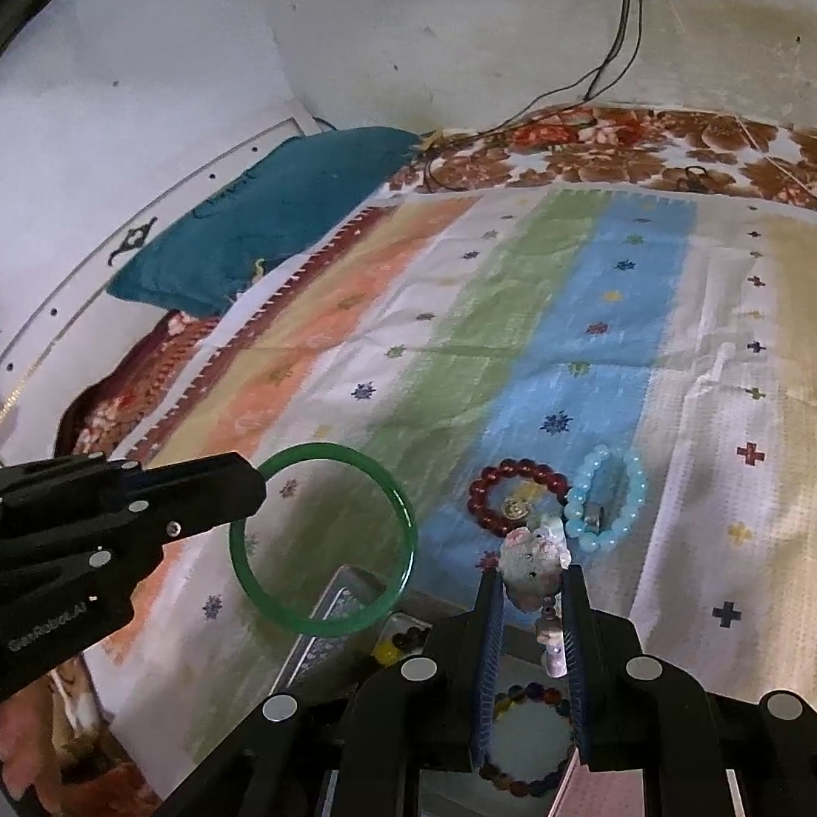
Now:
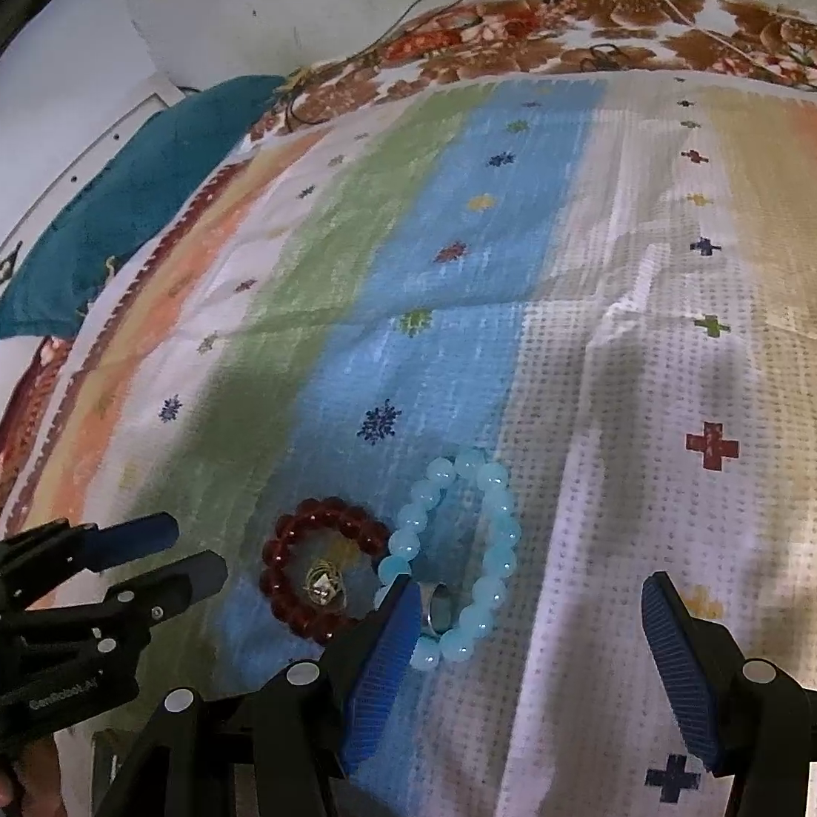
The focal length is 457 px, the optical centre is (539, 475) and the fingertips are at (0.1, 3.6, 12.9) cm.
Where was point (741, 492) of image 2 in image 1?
[764, 478]
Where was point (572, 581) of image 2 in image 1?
[673, 514]
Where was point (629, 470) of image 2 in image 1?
[705, 462]
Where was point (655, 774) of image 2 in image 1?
[718, 610]
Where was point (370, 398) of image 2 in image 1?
[548, 409]
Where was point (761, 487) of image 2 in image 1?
[774, 477]
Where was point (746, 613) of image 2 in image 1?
[765, 539]
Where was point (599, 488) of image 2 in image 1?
[689, 470]
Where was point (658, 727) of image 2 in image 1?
[719, 587]
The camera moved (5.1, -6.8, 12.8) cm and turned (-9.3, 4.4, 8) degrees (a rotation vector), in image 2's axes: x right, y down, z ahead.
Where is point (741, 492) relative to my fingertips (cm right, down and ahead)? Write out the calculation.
Same point in image 1: (764, 478)
Lens distortion: large, but it mostly cancels out here
Without the rotation = (764, 478) rotated by (9.3, -4.4, -8) degrees = (719, 376)
Parallax in y = 376 − 492 = -116 px
Pixels from centre = 376 − 475 = -99 px
Depth = (focal length × move down − pixels from centre × move ahead) ÷ parallax = (457 × (-6.8) − (-99) × 12.8) ÷ (-116) = (-3107.6 − (-1267.2)) ÷ (-116) = -1840.4 ÷ (-116) = 15.9 cm
Right of the camera ≈ 7.6 cm
Down from the camera ≈ 0.6 cm
Offset = (right, down, depth) − fingertips = (7.6, 0.6, 15.9) − (0.1, 3.6, 12.9) = (7.5, -3.0, 3.0) cm
Between the fingers? no
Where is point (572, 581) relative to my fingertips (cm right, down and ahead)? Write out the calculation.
Same point in image 1: (673, 514)
Lens distortion: small
Without the rotation = (673, 514) rotated by (9.3, -4.4, -8) degrees = (635, 424)
Parallax in y = 424 − 581 = -157 px
Pixels from centre = 424 − 475 = -51 px
Depth = (focal length × move down − pixels from centre × move ahead) ÷ parallax = (457 × (-6.8) − (-51) × 12.8) ÷ (-157) = (-3107.6 − (-652.8)) ÷ (-157) = -2454.8 ÷ (-157) = 15.6 cm
Right of the camera = (x − centre x) × depth ÷ focal length = (572 − 539) × 15.6 ÷ 457 = 1.1 cm
Down from the camera = (y − centre y) × depth ÷ focal length = (581 − 475) × 15.6 ÷ 457 = 3.6 cm
Offset = (right, down, depth) − fingertips = (1.1, 3.6, 15.6) − (0.1, 3.6, 12.9) = (1.0, 0.0, 2.7) cm
Between the fingers? no
